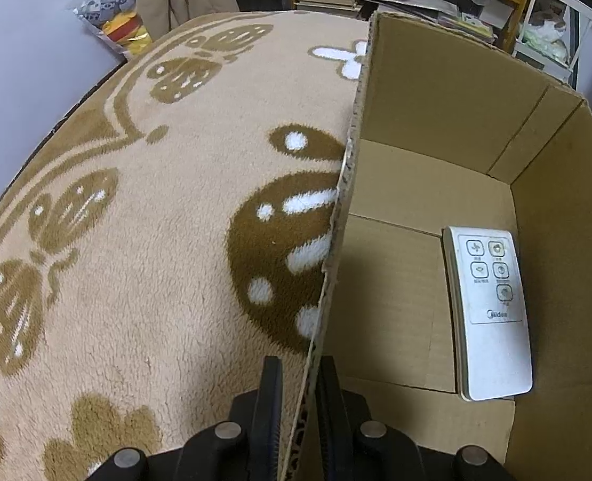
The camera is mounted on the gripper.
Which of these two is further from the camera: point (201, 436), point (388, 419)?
point (388, 419)

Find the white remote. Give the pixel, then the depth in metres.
(492, 307), 0.163 metres

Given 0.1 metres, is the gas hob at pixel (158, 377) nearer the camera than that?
I can't find the gas hob in this picture.

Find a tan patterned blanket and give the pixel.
(143, 254)

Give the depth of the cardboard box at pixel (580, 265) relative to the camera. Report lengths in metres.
0.129 metres

